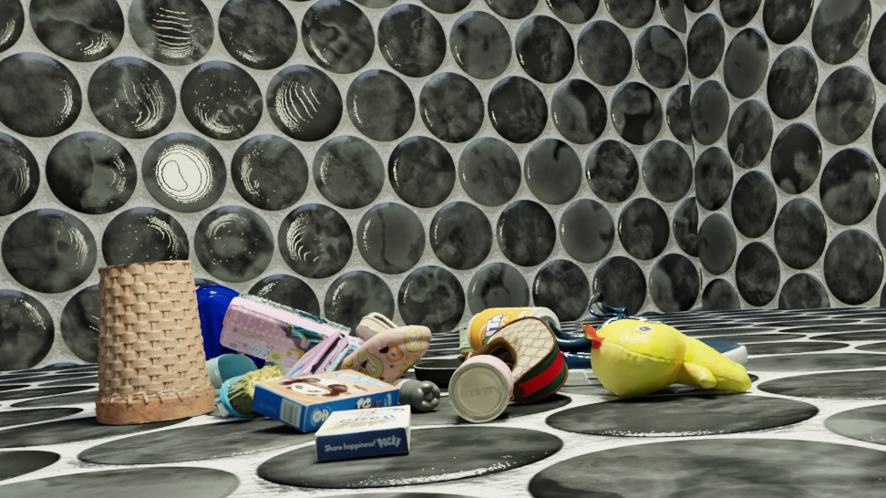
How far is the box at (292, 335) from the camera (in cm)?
128.8
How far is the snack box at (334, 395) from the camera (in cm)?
97.3
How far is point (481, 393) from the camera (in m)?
0.882
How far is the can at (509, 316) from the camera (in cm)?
128.0
